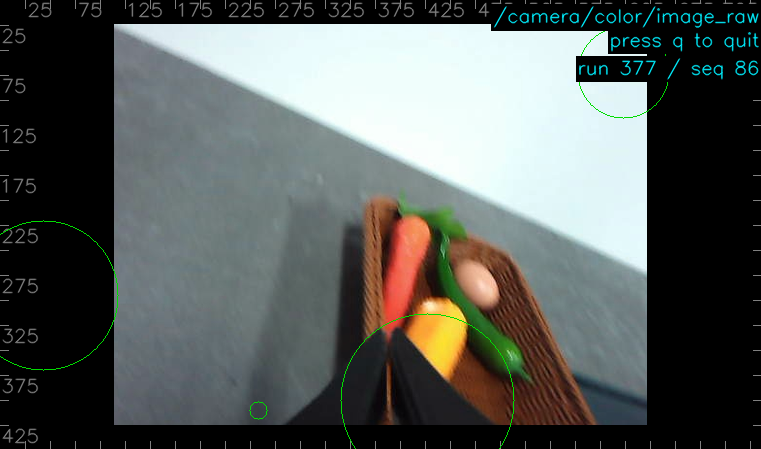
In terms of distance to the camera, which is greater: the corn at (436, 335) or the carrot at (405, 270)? carrot
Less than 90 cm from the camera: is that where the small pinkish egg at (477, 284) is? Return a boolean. true
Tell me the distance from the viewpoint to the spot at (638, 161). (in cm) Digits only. 83.4
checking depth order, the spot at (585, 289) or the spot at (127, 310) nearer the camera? spot at (127, 310)
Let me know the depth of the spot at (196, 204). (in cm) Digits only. 42.4
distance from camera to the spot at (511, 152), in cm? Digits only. 81.1
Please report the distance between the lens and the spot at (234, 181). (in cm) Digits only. 48.7
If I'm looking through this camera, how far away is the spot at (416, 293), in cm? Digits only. 45.4
